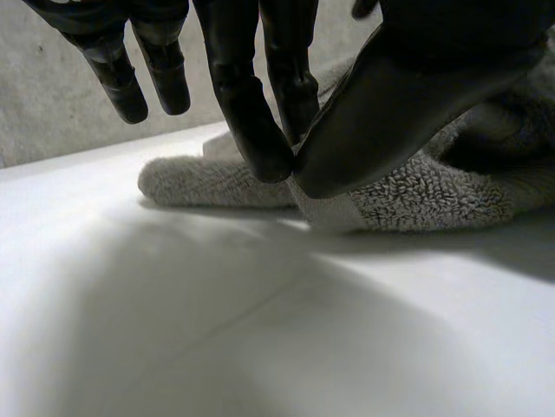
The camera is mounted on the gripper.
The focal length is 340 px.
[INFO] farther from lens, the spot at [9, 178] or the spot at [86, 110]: spot at [86, 110]
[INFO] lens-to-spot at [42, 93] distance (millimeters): 500
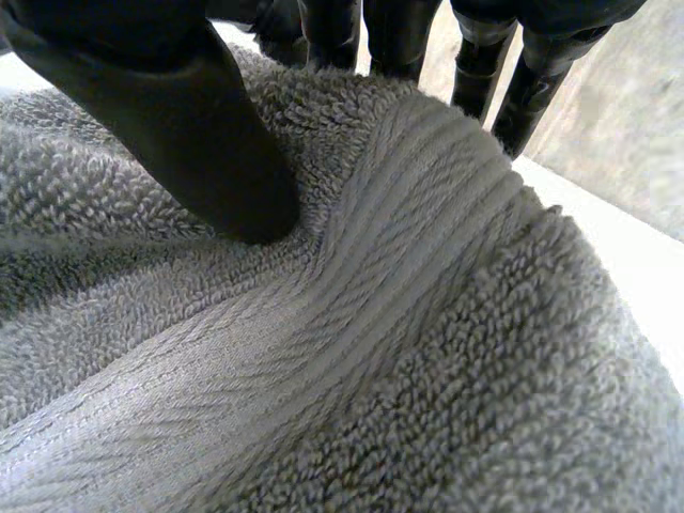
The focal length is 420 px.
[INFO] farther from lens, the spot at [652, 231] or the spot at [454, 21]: spot at [454, 21]
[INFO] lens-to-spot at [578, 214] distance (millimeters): 502
